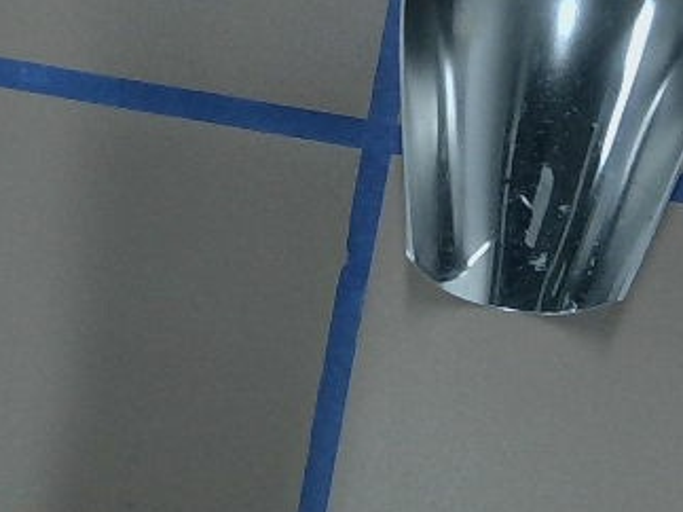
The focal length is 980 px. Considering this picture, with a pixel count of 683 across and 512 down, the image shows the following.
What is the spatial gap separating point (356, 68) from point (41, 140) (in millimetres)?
111

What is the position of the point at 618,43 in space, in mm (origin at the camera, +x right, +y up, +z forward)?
(81, 63, 281)

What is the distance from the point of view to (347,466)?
33.4cm

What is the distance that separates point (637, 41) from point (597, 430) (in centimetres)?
12.8

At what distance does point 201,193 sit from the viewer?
0.338 metres

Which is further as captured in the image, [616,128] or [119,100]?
[119,100]

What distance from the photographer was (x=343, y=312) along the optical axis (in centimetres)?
33.2

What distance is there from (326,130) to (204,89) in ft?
0.145

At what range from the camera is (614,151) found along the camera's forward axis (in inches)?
11.39

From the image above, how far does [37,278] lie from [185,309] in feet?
0.173

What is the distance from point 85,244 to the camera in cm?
34.4

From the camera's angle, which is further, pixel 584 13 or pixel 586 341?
pixel 586 341

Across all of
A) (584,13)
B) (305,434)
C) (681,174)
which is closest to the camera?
(584,13)

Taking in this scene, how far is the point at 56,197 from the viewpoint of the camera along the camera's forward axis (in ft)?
1.131

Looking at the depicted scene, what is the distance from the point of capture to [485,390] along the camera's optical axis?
1.071 ft

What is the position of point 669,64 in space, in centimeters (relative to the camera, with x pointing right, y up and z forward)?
(9.7, 5.7, 28.1)

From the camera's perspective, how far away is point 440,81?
296mm
